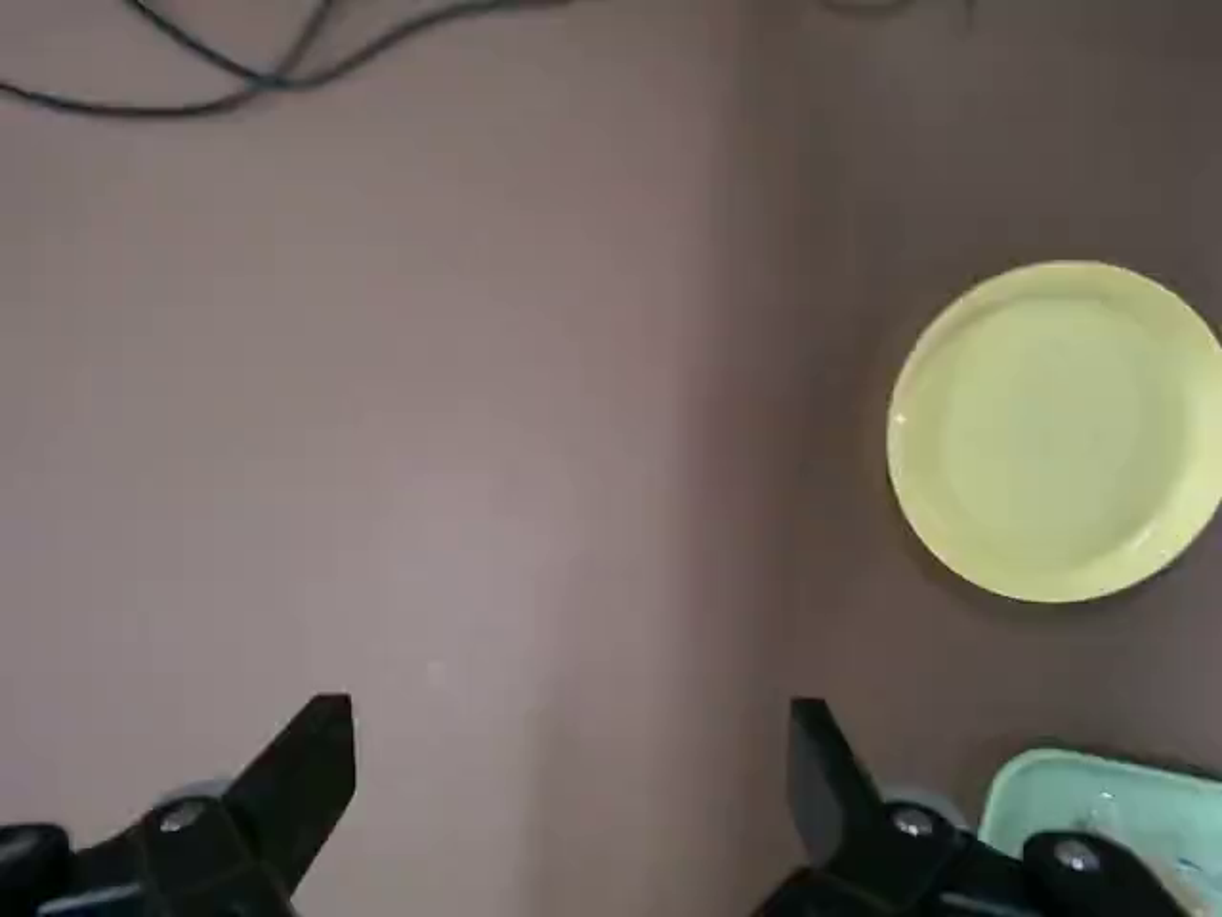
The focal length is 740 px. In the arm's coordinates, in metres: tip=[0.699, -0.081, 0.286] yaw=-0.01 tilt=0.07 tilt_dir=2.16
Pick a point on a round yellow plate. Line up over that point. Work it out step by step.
Round yellow plate: at (1054, 419)
Where the gripper would land: (627, 521)
Gap right in the picture ≈ 0.243 m
Gap up in the picture ≈ 0.058 m
Picture right, in the arm's axes = (cos(yaw), sin(yaw)) = (cos(-0.01), sin(-0.01)) = (1.000, -0.010)
Picture up, in the arm's axes = (-sin(yaw), cos(yaw)) = (0.010, 1.000)
Move = gap right × picture right + gap up × picture up = 0.243 × (1.000, -0.010) + 0.058 × (0.010, 1.000) = (0.244, 0.056) m
New position = tip + move = (0.699, -0.081) + (0.244, 0.056) = (0.943, -0.025) m
Distance to move = √(0.244² + 0.056²) = 0.250 m
Already lined up (within 0.02 m)? 0.250 ≥ 0.02, so no
